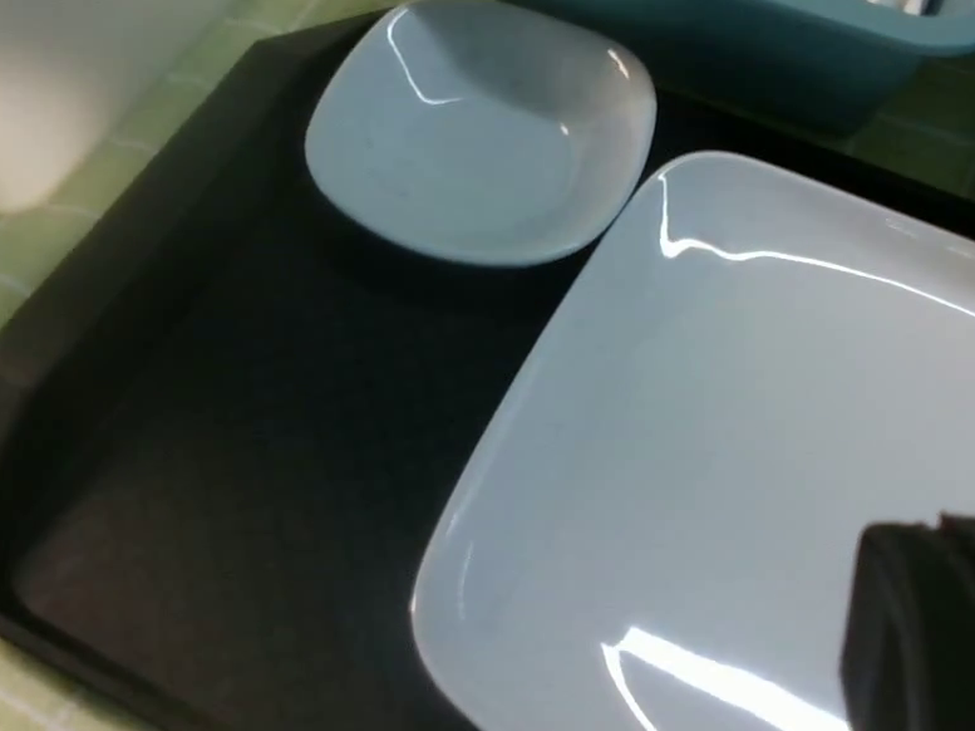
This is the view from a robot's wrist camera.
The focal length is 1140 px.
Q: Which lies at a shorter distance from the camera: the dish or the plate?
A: plate
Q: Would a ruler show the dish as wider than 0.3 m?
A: nope
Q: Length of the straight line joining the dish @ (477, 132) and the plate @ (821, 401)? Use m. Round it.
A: 0.18
